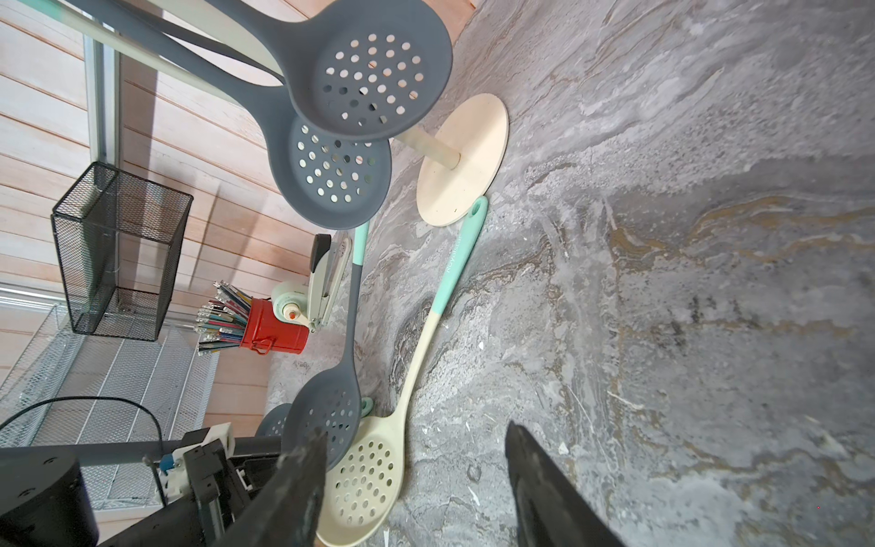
Query: How far vertically does the mint-handled skimmer seen at (362, 485) sit from the gripper's forward line, in the gripper's own frame? Reply in plain English.
Result: Around 22.0 cm down, I think.
Query: Need the left-right offset of the mint-handled skimmer seen at (362, 485) wrt the fingertips. Reply in plain English.
Result: Estimate: 5.7 cm left.
Query: Estimate the camera's range to the mint-handled skimmer seen at (362, 485). Reply in plain English.
Result: About 29.8 cm.
